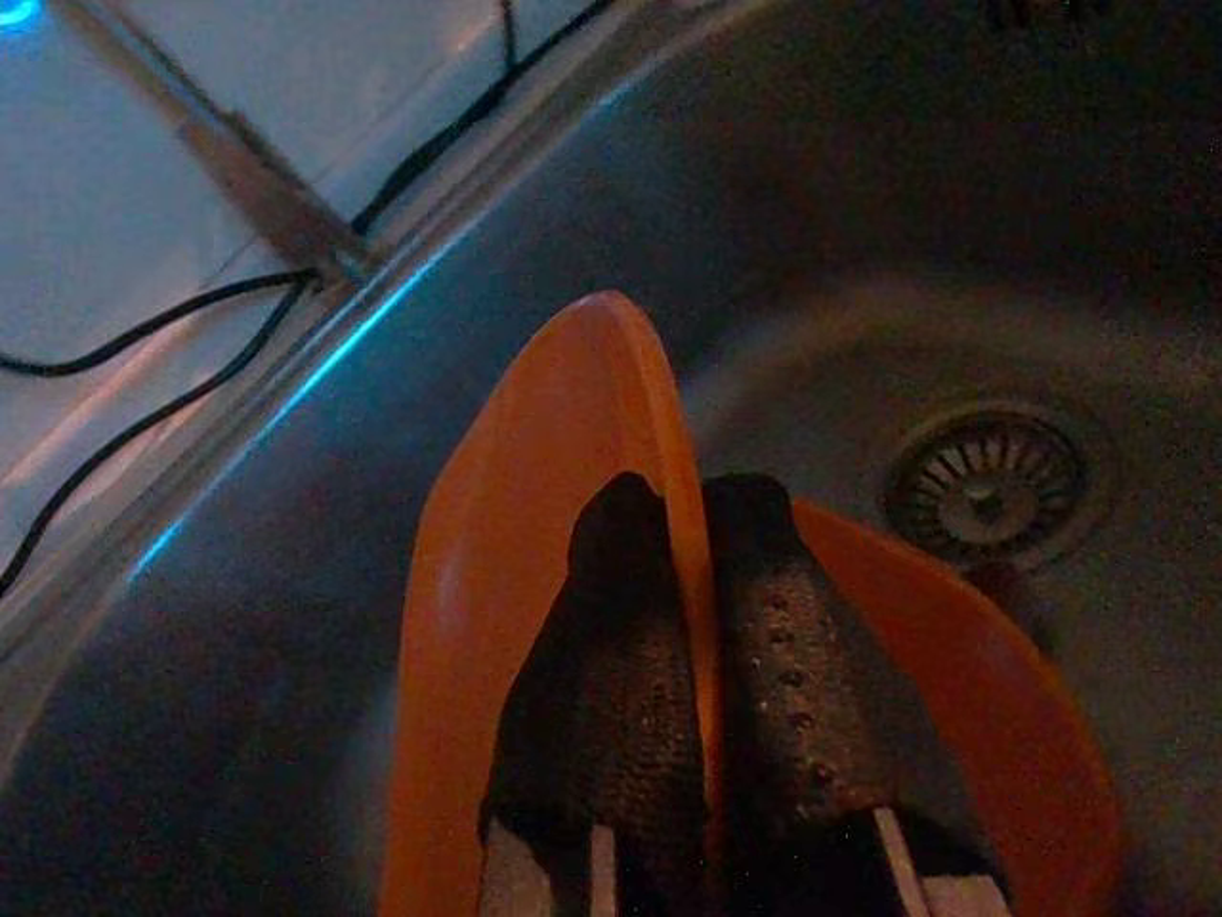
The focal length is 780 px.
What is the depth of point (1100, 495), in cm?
33.0
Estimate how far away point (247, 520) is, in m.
0.358
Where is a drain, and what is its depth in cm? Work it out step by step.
Location: (986, 478)
Edge pixels: (942, 424), (1027, 551)
Size in the image = √((1027 − 942)² + (551 − 424)²) = 153 px
Physical size ≈ 7.5 cm
Distance = focal length × physical size / size in the image = 780 × 7.5 / 153 = 38.2 cm
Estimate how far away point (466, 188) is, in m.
0.384
